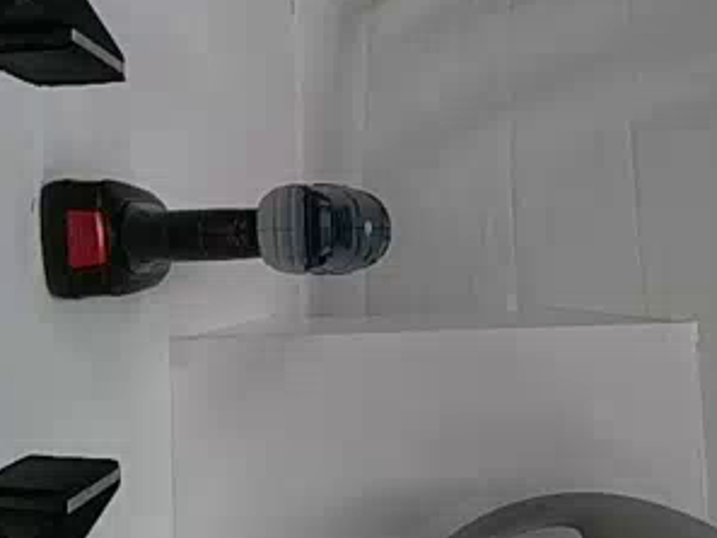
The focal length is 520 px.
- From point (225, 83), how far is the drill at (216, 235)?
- Approximately 37.4 cm.
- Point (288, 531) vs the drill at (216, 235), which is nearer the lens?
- The drill at (216, 235).
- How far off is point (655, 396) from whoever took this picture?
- Approximately 38.2 cm.
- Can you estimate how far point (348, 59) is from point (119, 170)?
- Approximately 75.4 cm.
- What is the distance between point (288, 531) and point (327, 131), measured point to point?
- Approximately 76.1 cm.
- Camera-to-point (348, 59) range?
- Approximately 100.9 cm.
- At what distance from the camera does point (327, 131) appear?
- Approximately 99.9 cm.
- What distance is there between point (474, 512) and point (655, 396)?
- Approximately 16.1 cm.
